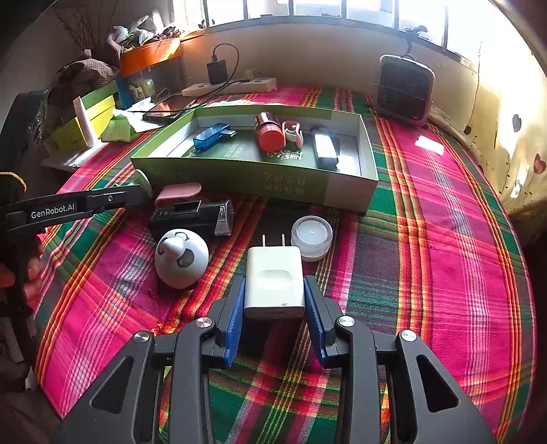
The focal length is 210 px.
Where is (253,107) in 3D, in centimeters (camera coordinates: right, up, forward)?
(-2.5, 16.8, 25.5)

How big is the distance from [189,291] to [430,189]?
0.258m

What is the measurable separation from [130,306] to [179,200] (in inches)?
3.66

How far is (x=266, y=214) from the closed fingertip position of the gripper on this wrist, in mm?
64

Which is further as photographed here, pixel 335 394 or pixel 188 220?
pixel 188 220

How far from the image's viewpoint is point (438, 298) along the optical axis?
0.367 ft

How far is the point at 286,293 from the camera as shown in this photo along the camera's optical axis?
107 millimetres

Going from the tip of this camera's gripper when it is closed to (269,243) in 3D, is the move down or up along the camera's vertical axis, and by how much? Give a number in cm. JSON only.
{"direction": "up", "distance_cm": 2.6}

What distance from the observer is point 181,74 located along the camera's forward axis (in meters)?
0.554

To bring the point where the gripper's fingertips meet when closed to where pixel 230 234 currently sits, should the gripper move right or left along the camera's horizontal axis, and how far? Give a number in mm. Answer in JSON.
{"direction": "left", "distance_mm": 32}

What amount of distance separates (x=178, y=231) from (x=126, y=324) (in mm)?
80

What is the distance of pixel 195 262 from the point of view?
0.124 m

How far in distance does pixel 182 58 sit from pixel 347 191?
76.3 centimetres

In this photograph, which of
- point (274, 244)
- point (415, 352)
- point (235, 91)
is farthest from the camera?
point (235, 91)

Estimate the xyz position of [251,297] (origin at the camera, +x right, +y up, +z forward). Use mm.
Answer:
(-11, -36, 106)

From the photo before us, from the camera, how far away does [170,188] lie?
0.546 ft

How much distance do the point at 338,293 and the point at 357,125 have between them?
0.721ft

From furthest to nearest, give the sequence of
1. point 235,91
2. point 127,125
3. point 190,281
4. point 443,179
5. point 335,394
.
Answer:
1. point 235,91
2. point 127,125
3. point 443,179
4. point 190,281
5. point 335,394

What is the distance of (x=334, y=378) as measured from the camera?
9.1 cm

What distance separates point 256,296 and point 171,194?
11.4cm

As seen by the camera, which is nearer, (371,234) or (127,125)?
(371,234)

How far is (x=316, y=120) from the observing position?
0.811 ft

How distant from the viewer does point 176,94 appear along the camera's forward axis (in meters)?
0.559

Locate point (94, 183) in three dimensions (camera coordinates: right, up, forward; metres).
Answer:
(-0.274, 0.070, 0.234)

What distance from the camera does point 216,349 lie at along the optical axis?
0.069 meters

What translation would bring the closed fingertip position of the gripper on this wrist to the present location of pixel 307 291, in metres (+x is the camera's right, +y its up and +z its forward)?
(0.017, 0.004, -0.024)
